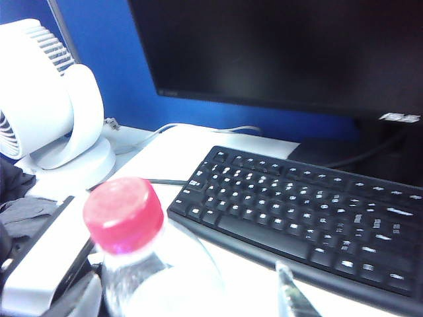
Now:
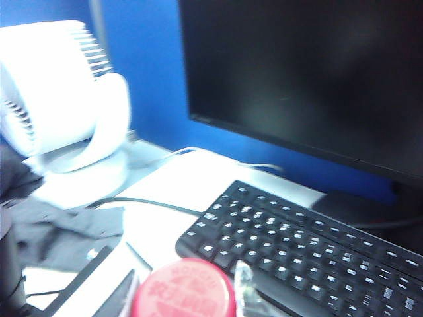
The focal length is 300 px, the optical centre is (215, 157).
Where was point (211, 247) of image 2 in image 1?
[199, 209]
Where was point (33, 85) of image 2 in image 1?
[2, 90]
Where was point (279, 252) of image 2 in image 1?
[259, 202]
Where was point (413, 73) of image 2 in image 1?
[343, 14]
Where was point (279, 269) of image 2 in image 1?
[260, 216]
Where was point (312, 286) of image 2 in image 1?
[291, 225]
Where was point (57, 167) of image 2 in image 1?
[46, 164]
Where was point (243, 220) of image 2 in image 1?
[225, 180]
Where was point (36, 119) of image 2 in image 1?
[12, 123]
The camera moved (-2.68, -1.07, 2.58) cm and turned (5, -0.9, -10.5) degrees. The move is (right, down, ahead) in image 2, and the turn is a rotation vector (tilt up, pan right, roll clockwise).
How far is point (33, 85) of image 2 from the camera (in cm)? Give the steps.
Match in image 1: (2, 90)
Lens distortion: small
With the camera's turn undone = (2, 90) rotated by (-5, 0.9, 10.5) degrees = (26, 82)
Parallax in x = 26 - 33 = -7 px, too small to triangulate
Estimated depth ≈ 40.5 cm
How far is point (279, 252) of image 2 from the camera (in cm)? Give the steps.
Match in image 1: (259, 202)
Lens distortion: small
With the camera's turn undone = (259, 202) rotated by (-5, 0.9, 10.5) degrees = (253, 237)
Parallax in x = 253 - 279 = -26 px
Pixels from centre = 253 - 215 = 38 px
Depth = (focal length * move right - pixels from centre * move ahead) / parallax = (300 * (-2.68) - 38 * 2.58) / (-26) = (-804 - 98.04) / (-26) = -902.04 / (-26) = 34.7 cm
